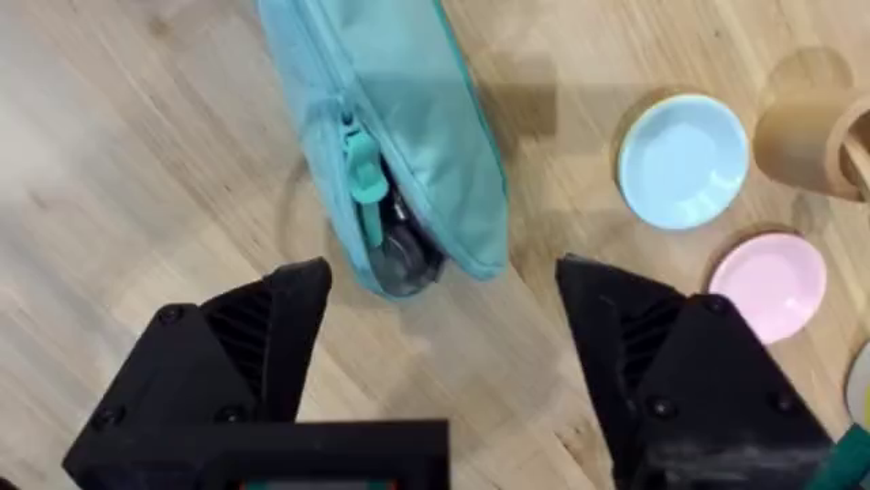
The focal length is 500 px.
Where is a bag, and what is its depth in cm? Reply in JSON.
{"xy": [394, 110], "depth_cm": 21.2}
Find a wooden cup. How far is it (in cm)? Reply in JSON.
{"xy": [816, 136], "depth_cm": 26.5}
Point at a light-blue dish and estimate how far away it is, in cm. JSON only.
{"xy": [683, 161], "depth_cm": 30.4}
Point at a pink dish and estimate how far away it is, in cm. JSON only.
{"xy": [770, 283], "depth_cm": 33.3}
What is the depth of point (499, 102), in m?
0.297
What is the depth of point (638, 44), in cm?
29.1
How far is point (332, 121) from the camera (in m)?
0.206
